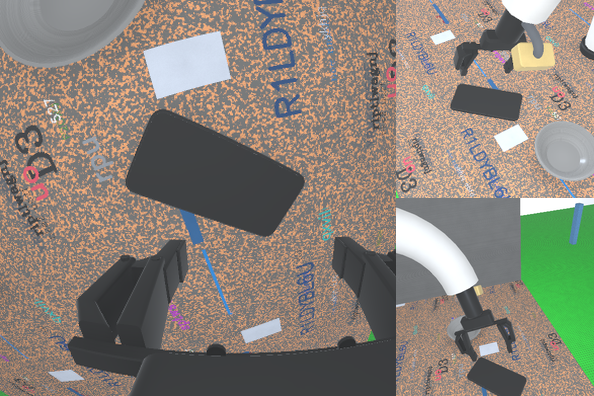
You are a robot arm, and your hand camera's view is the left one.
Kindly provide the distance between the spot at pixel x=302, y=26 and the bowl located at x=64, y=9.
19.1 cm
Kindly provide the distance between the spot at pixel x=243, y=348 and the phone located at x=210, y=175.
30.7 cm
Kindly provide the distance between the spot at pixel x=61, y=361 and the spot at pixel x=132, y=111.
40.6 cm
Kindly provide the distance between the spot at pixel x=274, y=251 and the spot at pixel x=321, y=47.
21.7 cm
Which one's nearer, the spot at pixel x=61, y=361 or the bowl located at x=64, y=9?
the bowl located at x=64, y=9
